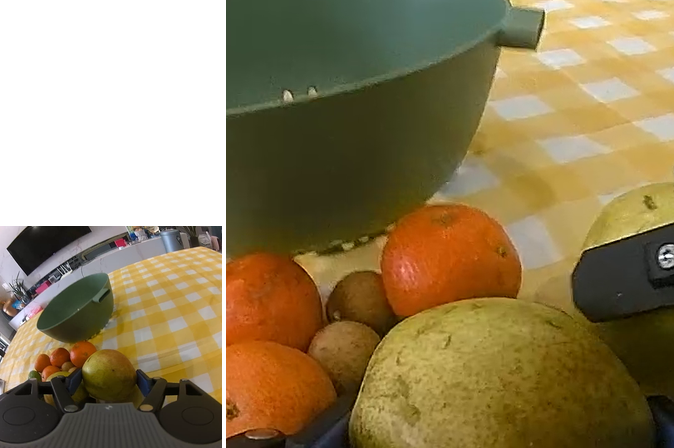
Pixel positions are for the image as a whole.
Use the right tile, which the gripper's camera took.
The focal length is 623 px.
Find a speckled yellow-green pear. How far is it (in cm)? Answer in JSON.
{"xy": [503, 419], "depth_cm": 11.2}
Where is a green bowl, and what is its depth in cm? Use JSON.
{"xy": [292, 118], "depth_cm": 17.6}
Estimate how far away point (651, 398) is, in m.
0.142
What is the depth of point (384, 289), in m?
0.194
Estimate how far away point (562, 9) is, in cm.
49.8
